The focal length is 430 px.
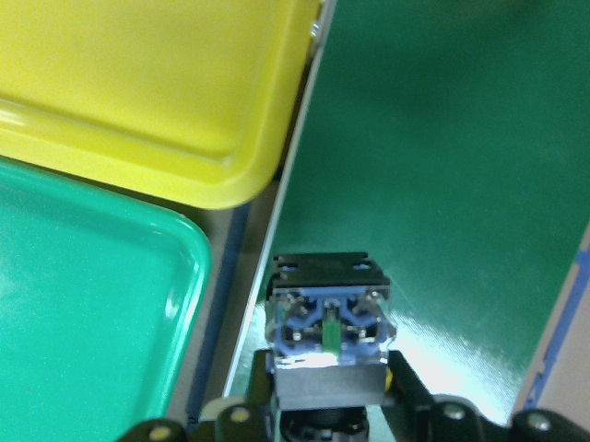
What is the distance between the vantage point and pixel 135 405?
28.6 cm

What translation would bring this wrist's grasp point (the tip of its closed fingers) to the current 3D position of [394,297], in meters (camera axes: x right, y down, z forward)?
(0.036, -0.020, 0.051)

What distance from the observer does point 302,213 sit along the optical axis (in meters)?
0.200

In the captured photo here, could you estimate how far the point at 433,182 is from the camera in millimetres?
201

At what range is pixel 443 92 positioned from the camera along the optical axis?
19.3 cm

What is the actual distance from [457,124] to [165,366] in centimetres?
21.2

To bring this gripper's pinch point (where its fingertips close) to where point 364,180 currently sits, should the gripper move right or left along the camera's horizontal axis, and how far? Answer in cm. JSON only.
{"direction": "right", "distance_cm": 2.0}

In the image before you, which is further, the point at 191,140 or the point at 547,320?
the point at 191,140

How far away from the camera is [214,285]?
27.6cm

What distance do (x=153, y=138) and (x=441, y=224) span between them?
0.168 m

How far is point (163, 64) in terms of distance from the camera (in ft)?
0.800

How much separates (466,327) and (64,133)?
235 mm

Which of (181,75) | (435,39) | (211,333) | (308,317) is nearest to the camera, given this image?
(308,317)

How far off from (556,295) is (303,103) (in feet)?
0.519

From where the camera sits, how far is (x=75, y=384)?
11.01 inches

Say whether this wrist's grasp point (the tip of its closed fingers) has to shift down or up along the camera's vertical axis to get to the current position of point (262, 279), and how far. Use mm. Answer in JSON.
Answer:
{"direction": "up", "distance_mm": 31}

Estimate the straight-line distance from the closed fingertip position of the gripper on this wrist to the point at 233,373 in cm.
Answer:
7.2

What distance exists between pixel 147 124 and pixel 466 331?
0.209 m

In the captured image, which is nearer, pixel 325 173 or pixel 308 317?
pixel 308 317

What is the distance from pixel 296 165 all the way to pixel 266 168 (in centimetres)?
4.3

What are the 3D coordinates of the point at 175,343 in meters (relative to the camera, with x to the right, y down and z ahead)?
(-0.072, 0.072, 0.257)

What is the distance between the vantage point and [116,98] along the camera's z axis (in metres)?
0.245

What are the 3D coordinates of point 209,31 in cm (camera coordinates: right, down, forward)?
(-4.9, -10.8, 24.3)

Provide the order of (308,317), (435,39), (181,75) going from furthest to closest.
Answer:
1. (181,75)
2. (435,39)
3. (308,317)

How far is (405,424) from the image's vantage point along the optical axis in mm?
122

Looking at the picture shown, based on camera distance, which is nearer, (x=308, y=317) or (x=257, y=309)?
(x=308, y=317)

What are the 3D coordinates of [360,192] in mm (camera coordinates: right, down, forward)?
(30, -14, 200)
